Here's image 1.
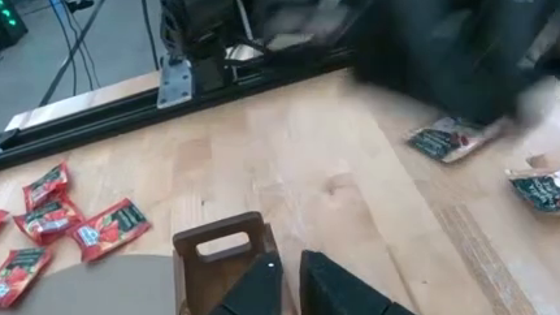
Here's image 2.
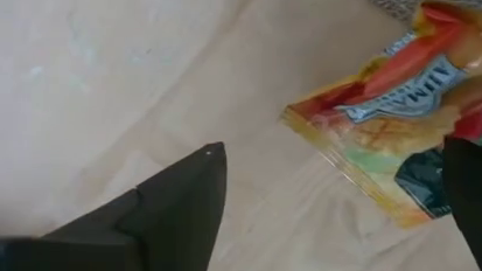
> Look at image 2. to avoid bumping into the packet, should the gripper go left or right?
left
